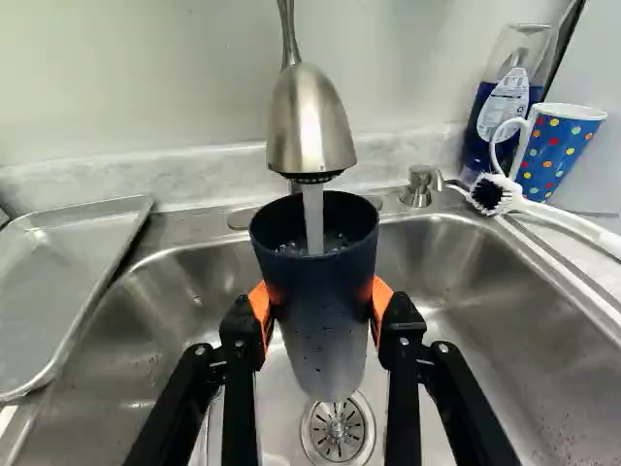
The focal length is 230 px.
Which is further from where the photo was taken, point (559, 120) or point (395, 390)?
point (559, 120)

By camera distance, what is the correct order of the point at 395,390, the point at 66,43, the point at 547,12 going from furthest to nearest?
the point at 547,12
the point at 66,43
the point at 395,390

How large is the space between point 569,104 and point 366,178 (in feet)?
1.051

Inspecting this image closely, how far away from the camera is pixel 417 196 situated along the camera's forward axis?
0.404 m

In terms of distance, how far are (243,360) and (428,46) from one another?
1.634ft

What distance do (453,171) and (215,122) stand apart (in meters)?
0.463

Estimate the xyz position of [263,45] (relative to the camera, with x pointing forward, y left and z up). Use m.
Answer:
(0.333, 0.082, 0.287)

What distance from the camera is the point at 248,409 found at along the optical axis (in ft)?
0.307

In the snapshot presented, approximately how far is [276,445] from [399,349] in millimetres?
350

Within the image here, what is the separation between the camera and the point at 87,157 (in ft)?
1.227

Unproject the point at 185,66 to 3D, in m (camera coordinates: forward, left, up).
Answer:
(0.333, 0.195, 0.257)

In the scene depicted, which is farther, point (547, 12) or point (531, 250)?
point (547, 12)

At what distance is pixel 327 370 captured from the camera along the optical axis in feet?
0.516

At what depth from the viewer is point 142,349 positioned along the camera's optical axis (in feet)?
1.045

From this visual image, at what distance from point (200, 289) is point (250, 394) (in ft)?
1.090

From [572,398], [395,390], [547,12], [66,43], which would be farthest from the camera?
[547,12]

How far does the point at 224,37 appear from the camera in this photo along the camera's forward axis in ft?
1.050

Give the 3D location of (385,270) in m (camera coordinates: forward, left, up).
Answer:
(0.434, -0.123, -0.051)

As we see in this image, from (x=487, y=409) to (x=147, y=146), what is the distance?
51.9cm

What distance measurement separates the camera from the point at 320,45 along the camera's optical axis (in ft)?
1.127

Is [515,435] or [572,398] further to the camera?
[515,435]

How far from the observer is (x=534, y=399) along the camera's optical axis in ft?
1.006

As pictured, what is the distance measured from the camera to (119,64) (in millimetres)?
318
